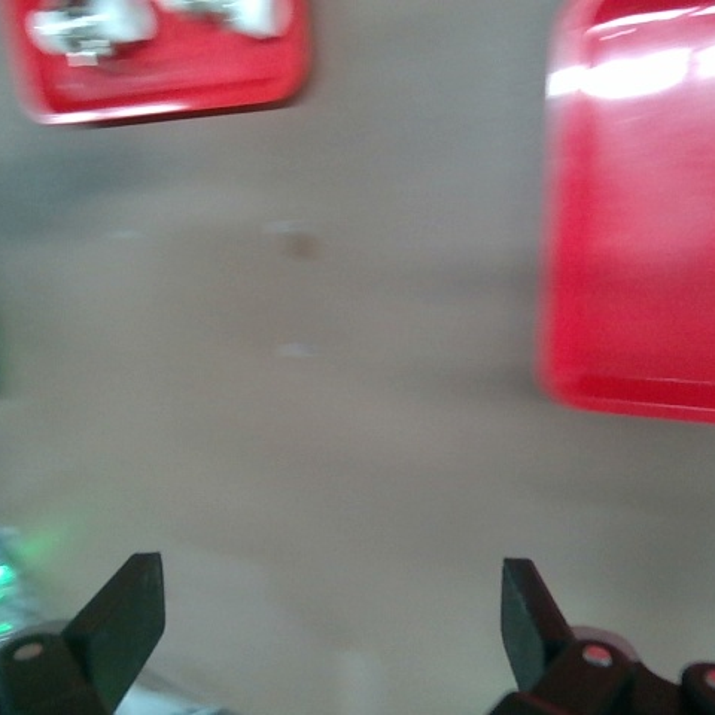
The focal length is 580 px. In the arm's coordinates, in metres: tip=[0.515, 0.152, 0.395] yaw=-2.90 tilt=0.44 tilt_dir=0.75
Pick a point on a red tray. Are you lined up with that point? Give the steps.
Red tray: pixel (697, 298)
Going straight down, the gripper lands at: (528, 292)
Gap right in the image ≈ 0.135 m
Gap up in the image ≈ 0.004 m
Image right, in the arm's axes = (cos(yaw), sin(yaw)) = (cos(-2.90), sin(-2.90)) = (-0.971, -0.239)
Image up, in the arm's axes = (-sin(yaw), cos(yaw)) = (0.239, -0.971)
Move = gap right × image right + gap up × image up = 0.135 × (-0.971, -0.239) + 0.004 × (0.239, -0.971) = (-0.130, -0.036) m
New position = tip + move = (0.515, 0.152) + (-0.130, -0.036) = (0.385, 0.116) m
Distance to move = √((-0.130)² + (-0.036)²) = 0.135 m
Lined up (within 0.02 m)? 0.135 ≥ 0.02, so no
